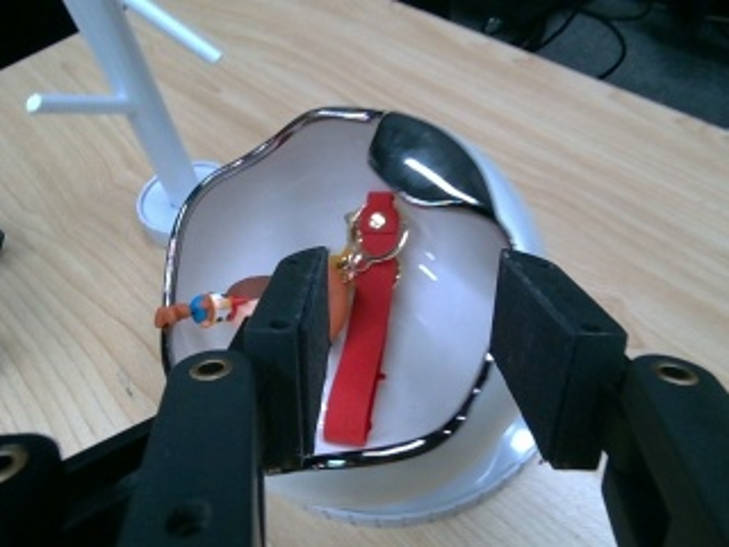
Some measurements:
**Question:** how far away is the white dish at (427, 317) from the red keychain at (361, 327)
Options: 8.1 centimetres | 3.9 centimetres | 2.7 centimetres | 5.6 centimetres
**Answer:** 2.7 centimetres

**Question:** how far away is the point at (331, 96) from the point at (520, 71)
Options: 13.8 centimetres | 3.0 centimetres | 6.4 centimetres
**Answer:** 13.8 centimetres

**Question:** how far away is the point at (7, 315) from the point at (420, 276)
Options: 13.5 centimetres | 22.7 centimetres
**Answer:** 22.7 centimetres

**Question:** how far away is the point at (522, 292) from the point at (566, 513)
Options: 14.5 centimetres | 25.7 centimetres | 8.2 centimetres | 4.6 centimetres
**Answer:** 14.5 centimetres

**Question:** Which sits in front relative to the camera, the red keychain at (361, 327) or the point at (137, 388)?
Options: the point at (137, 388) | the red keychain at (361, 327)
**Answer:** the red keychain at (361, 327)

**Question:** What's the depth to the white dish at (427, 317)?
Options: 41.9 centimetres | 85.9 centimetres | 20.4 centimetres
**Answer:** 20.4 centimetres

